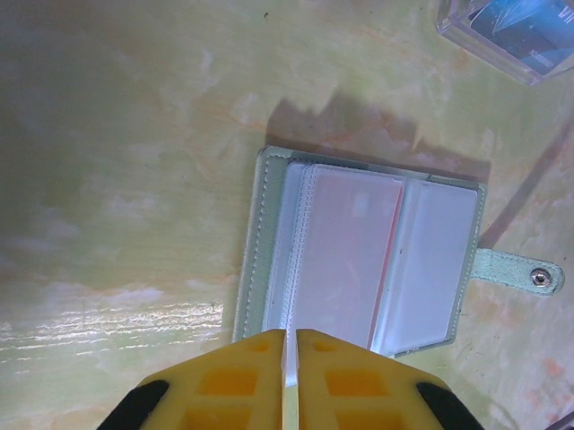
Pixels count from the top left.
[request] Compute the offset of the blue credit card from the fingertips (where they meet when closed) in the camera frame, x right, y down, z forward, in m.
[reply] (0.128, -0.126, 0.088)
